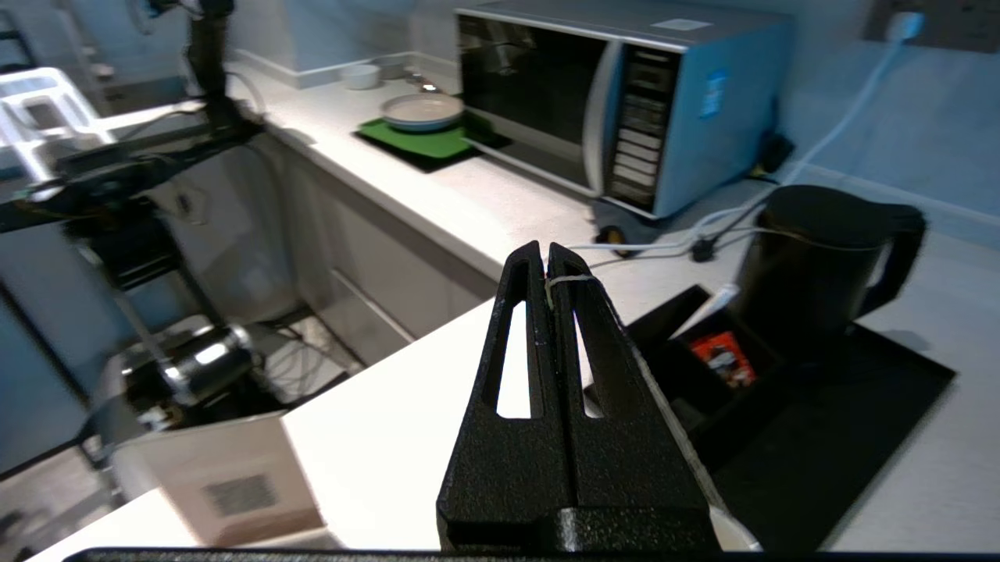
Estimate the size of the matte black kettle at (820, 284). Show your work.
Real size ≈ 17.6 cm
Endpoints: (796, 357), (851, 195)
Size in the image = √((851 − 796)² + (357 − 195)²) = 171 px
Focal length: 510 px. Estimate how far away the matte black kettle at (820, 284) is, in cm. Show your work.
Depth = focal length × real size ÷ size in the image = 510 × 17.6 ÷ 171 = 52.5 cm
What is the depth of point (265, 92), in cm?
147.2
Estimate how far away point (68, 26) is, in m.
1.481
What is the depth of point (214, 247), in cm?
161.0
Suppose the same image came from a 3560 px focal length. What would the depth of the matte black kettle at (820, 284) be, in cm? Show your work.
Depth = focal length × real size ÷ size in the image = 3560 × 17.6 ÷ 171 = 366.4 cm
